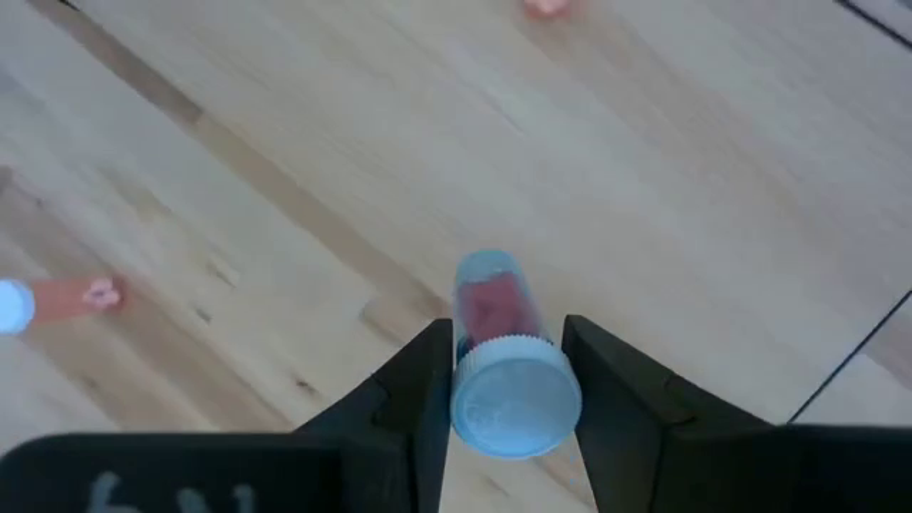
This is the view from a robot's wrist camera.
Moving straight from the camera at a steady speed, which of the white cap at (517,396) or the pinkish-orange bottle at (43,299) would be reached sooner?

the white cap

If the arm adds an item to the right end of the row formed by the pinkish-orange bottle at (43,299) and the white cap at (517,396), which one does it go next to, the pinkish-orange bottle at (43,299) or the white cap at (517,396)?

the white cap

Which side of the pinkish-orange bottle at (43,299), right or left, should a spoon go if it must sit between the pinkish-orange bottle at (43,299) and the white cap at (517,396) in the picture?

right

